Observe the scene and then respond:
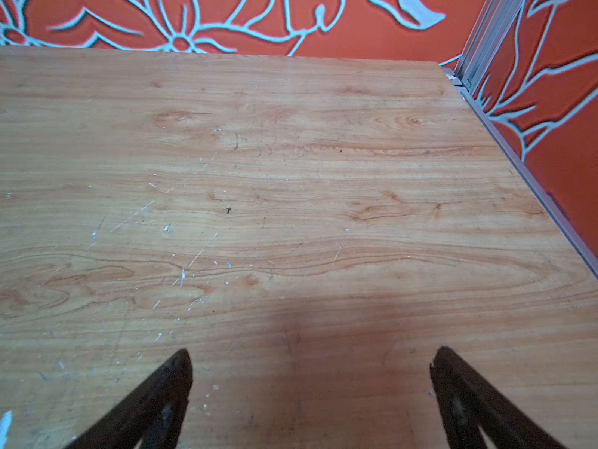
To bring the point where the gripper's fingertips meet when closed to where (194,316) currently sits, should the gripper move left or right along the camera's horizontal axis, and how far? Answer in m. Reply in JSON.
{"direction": "left", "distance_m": 0.071}

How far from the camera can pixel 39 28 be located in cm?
37.5

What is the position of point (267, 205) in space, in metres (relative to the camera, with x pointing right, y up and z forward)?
(-0.026, 0.016, 0.217)

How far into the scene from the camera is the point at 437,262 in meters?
0.188

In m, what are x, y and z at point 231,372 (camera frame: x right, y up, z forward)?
(-0.038, -0.079, 0.149)

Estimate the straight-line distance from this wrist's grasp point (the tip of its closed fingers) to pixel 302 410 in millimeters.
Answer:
63

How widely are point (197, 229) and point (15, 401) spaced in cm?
12.3

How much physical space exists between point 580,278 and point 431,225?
0.113 metres

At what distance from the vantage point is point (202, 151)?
25.3 cm

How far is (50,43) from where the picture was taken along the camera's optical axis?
0.390 metres

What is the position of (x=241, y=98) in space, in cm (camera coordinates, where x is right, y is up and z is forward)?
(-7.0, 14.4, 30.8)

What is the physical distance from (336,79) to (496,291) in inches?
11.83

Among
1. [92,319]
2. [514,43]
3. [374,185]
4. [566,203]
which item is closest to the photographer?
[92,319]

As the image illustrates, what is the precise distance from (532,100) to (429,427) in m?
0.388

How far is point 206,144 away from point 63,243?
134 millimetres

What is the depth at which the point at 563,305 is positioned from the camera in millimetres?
170

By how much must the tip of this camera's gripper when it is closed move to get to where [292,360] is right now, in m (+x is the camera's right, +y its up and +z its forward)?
(-0.008, -0.028, 0.056)

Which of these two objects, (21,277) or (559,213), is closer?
(21,277)

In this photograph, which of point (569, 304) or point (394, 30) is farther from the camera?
point (394, 30)

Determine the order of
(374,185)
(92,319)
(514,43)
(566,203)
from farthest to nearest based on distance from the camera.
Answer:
(514,43), (566,203), (374,185), (92,319)

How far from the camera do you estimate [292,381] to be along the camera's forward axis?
14.6 centimetres

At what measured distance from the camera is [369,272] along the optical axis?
0.183 metres

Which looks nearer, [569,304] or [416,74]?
[569,304]

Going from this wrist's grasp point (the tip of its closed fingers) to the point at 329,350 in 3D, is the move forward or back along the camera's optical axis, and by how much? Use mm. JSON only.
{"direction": "forward", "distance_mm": 59}

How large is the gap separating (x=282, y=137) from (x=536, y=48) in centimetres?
34.8

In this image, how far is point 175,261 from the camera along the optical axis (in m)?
0.188

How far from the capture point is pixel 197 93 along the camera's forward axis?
31.2 centimetres
